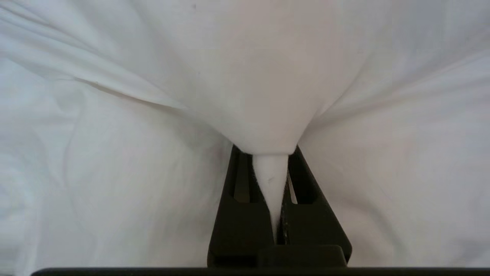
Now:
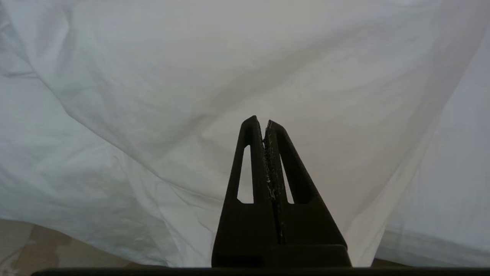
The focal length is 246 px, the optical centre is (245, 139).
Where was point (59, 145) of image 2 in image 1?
out of view
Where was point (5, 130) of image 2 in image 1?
out of view
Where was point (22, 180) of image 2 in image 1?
out of view
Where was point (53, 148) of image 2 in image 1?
out of view
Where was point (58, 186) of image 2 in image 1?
out of view
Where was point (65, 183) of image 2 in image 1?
out of view
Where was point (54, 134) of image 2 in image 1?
out of view
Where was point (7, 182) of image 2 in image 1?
out of view
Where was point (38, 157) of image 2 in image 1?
out of view
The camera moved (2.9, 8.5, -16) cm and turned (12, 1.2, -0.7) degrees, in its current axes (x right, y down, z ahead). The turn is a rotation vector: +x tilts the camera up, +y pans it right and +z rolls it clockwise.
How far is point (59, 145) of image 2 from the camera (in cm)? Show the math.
In image 1: out of view, so can't triangulate
Depth ≈ 30.9 cm
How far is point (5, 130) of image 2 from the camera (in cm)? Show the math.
In image 1: out of view, so can't triangulate
Depth ≈ 31.7 cm
